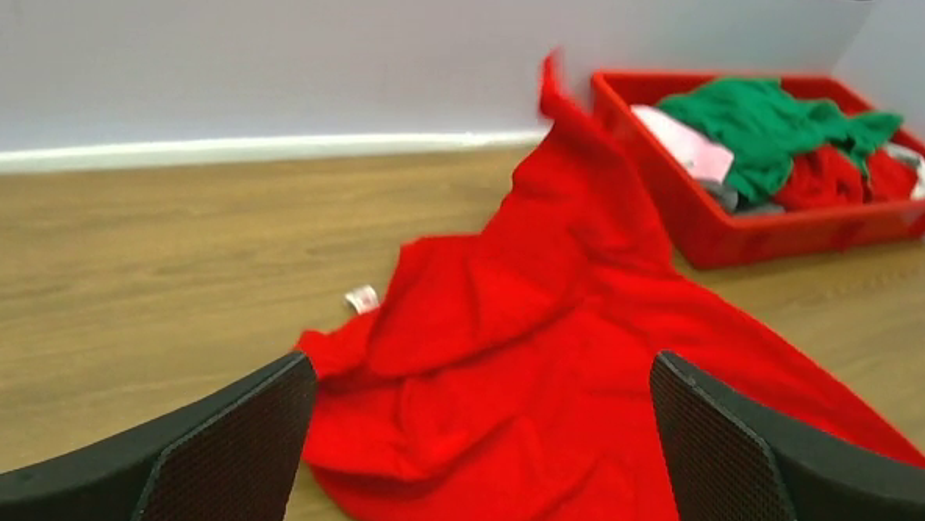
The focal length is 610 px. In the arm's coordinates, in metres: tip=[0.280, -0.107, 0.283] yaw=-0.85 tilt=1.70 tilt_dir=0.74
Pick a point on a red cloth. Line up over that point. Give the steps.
Red cloth: pixel (485, 429)
Spot straight below the gripper: below the picture
Offset right in the picture ≈ 0.043 m
Offset up in the picture ≈ 0.147 m
Picture right, in the arm's axes = (cos(yaw), sin(yaw)) = (cos(-0.85), sin(-0.85)) = (0.660, -0.751)
Picture up, in the arm's axes = (-sin(yaw), cos(yaw)) = (0.751, 0.660)
Move = offset right × picture right + offset up × picture up = 0.043 × (0.660, -0.751) + 0.147 × (0.751, 0.660) = (0.139, 0.065) m
New position = tip + move = (0.280, -0.107) + (0.139, 0.065) = (0.419, -0.042) m
Distance to move = √(0.139² + 0.065²) = 0.153 m
Lined up before the move (within 0.02 m)? 0.153 ≥ 0.02, so no
